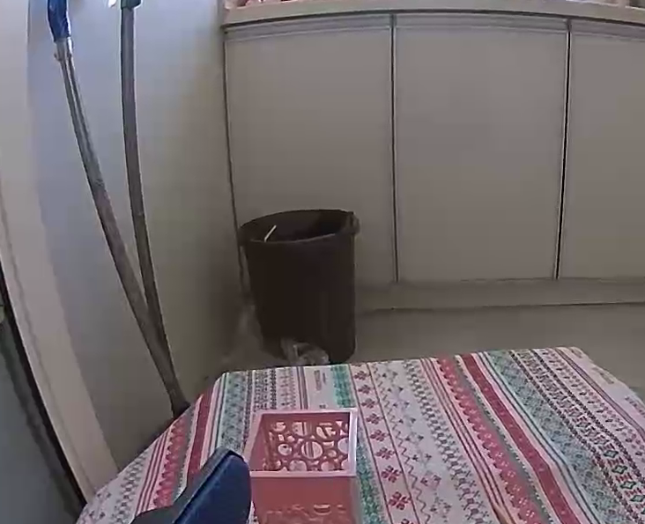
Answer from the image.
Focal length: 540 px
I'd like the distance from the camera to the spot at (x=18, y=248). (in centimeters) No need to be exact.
44

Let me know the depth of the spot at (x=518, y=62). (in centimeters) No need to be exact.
113

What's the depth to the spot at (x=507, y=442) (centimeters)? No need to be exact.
46

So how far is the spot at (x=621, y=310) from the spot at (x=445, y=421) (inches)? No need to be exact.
39

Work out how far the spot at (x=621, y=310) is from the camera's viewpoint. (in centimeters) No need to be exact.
125

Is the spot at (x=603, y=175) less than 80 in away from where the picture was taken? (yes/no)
yes

